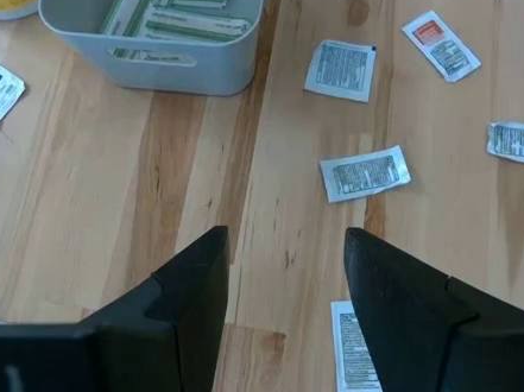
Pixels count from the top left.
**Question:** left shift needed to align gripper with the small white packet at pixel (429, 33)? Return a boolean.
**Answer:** False

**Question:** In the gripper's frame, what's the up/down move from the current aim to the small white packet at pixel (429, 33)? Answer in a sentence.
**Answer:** Nudge it 6.2 centimetres up.

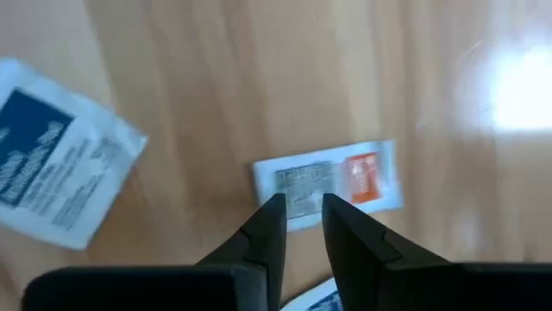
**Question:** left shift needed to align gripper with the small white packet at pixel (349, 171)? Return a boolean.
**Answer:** False

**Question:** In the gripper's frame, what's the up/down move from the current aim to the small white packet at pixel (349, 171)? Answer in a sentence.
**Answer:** Nudge it 0.7 centimetres up.

